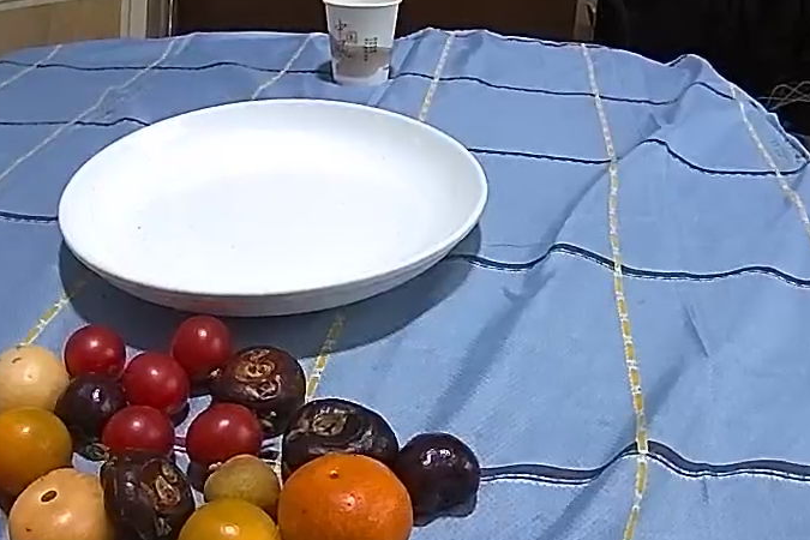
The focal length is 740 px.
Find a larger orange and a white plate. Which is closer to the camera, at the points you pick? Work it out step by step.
Larger orange: at (341, 505), depth ≈ 24.3 cm
White plate: at (241, 208), depth ≈ 45.8 cm
Compare the depths: 24.3 < 45.8
Answer: larger orange
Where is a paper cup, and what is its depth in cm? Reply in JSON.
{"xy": [361, 18], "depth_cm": 61.9}
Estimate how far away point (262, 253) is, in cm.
41.8
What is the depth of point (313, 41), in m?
0.77
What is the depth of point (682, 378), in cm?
34.8
